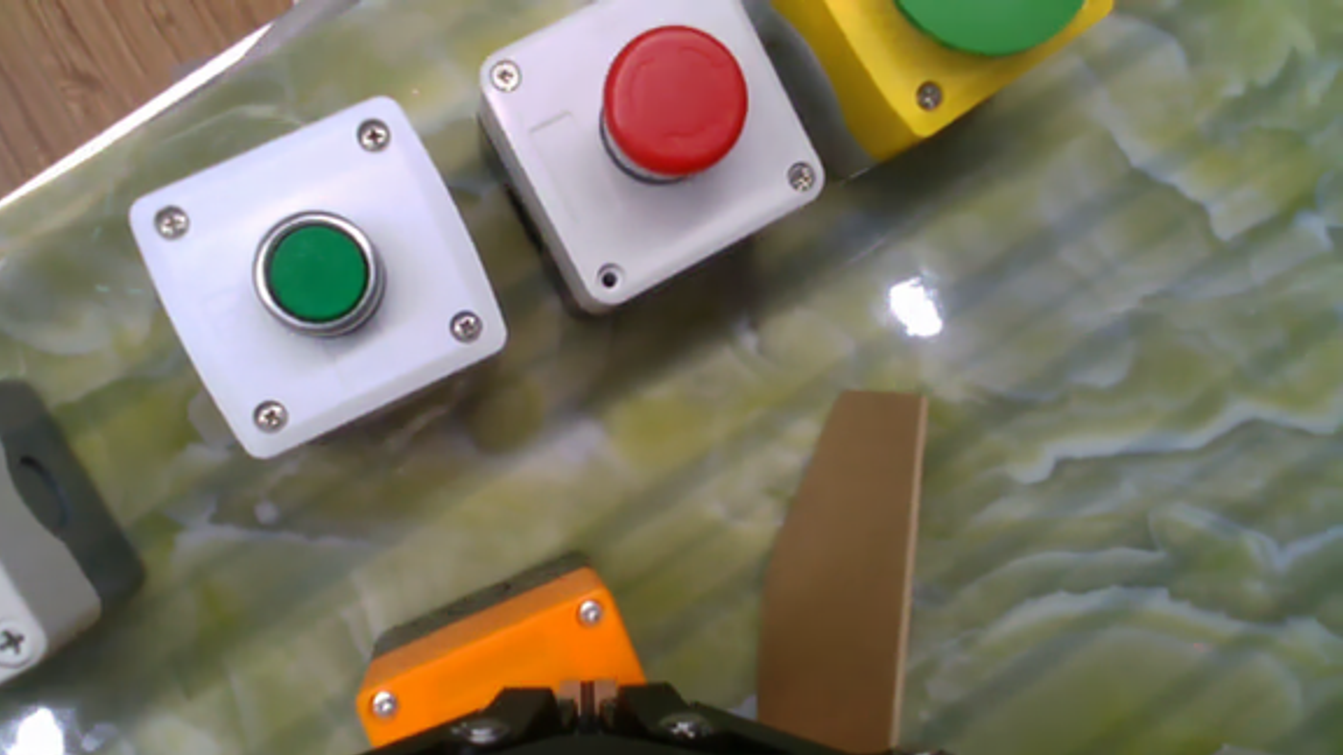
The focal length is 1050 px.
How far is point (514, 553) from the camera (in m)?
0.341
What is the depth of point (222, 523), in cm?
32.9
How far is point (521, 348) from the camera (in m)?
0.339
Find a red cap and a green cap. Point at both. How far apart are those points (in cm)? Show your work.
Red cap: at (677, 82), depth ≈ 24.6 cm
Green cap: at (313, 259), depth ≈ 24.6 cm
Gap in the image plane ≈ 9.4 cm
Depth gap = 24.6 − 24.6 = 0.0 cm
Straight-line distance = √(gap in the image plane² + depth gap²) = √(9.4² + 0.0²) = 9.4 cm
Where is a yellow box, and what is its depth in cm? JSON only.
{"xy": [884, 59], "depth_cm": 28.3}
